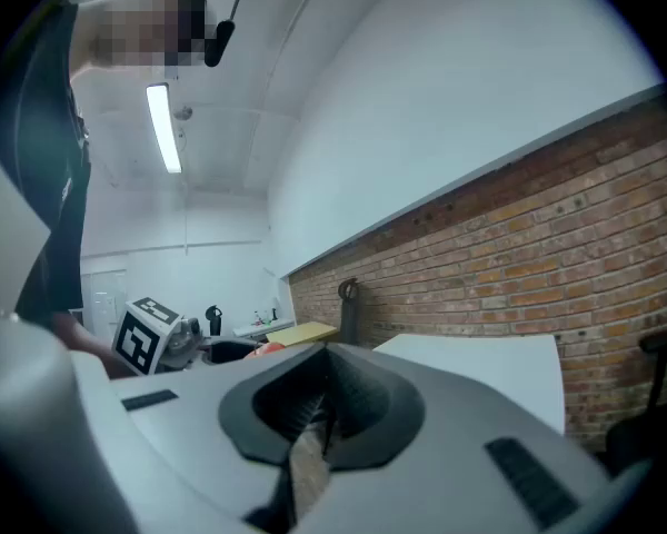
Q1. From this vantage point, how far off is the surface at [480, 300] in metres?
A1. Somewhere near 0.59 m.

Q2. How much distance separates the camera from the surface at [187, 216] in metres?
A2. 2.12 m, roughly.

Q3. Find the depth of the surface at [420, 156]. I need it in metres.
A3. Looks like 0.62 m.

